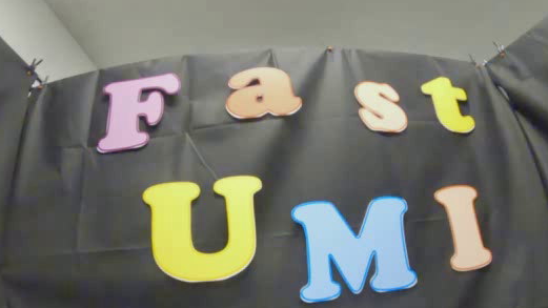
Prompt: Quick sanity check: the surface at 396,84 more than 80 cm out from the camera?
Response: Yes

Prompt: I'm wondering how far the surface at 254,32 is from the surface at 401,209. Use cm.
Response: 215.0 cm

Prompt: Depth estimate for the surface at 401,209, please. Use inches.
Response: 38.7 in

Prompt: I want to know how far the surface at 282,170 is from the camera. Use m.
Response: 1.027 m

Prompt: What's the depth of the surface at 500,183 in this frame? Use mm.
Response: 1072 mm

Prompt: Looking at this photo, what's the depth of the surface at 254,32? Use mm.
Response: 2587 mm

